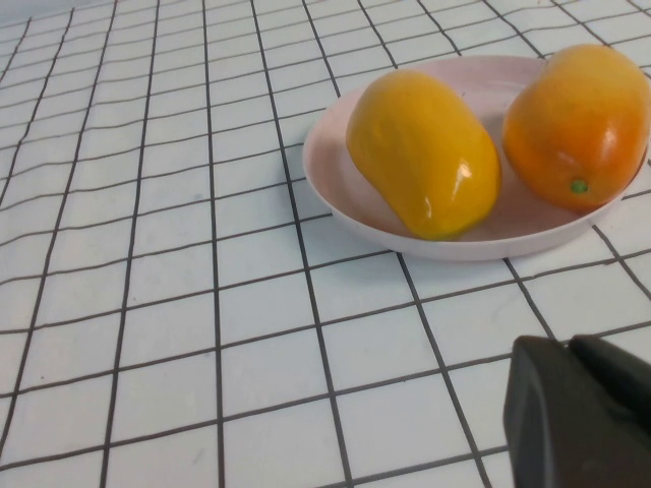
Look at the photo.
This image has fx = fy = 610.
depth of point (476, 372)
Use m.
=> Roughly 0.259 m from the viewpoint.
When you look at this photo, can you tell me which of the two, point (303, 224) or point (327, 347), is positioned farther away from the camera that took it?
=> Point (303, 224) is deeper.
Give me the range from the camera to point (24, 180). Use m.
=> Around 0.434 m.
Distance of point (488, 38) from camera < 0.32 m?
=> Nope.
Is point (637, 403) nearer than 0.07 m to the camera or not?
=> Nope.
